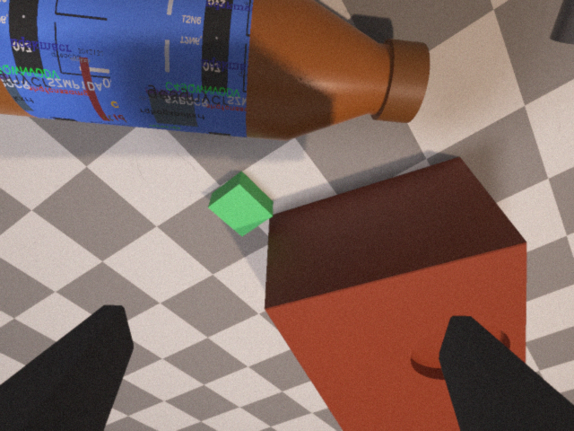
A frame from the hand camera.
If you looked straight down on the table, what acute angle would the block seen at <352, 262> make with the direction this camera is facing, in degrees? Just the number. 20
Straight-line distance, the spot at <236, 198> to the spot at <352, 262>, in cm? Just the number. 7.0
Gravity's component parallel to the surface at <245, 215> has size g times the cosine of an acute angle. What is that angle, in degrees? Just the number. 90
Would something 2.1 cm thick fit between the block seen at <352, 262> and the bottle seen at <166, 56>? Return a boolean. True
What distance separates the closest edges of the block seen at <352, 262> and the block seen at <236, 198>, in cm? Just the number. 0.6
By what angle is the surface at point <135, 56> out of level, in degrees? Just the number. 15
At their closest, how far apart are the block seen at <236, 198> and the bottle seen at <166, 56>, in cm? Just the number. 3.7
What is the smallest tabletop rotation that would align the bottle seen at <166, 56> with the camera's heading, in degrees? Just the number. 84
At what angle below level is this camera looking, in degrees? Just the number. 53
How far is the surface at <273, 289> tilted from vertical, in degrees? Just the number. 0
